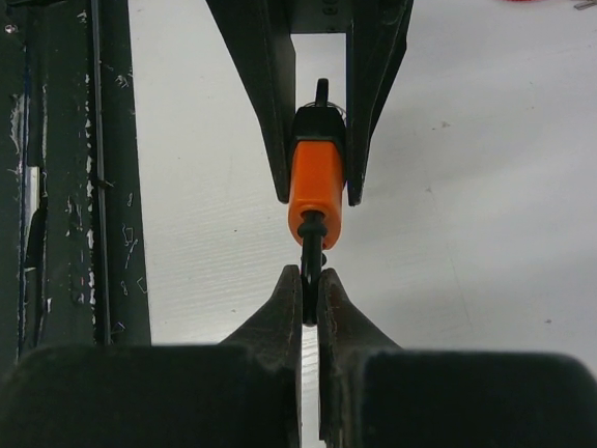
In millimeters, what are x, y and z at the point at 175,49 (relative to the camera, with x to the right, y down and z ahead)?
(-118, -169, 396)

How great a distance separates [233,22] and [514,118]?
286 mm

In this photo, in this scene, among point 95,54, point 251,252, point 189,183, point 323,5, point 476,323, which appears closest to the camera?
point 323,5

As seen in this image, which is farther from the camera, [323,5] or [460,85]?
[460,85]

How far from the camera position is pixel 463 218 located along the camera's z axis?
0.31 metres

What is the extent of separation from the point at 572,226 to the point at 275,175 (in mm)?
257

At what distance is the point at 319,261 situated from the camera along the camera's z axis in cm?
13.8

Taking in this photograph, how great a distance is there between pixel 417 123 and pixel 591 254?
16.8 cm

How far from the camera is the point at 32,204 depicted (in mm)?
362

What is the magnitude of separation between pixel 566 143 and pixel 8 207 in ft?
1.56

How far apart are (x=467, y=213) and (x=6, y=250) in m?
0.38

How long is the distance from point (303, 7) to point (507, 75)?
259mm

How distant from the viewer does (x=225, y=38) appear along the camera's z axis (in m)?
0.14

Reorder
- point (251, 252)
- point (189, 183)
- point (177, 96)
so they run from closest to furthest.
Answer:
point (251, 252)
point (189, 183)
point (177, 96)

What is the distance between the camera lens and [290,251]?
1.060ft

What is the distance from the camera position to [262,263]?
0.32 m

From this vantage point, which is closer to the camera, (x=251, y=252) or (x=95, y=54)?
(x=251, y=252)

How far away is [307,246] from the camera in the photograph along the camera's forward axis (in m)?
0.14

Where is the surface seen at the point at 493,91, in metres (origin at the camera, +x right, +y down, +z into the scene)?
(0.168, -0.114, 0.341)

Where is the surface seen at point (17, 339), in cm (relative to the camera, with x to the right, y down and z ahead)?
(-22.2, 9.1, 32.5)

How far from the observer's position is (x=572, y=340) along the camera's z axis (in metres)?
0.28

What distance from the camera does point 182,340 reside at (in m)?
0.32

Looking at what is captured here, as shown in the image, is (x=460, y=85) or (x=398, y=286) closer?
(x=398, y=286)
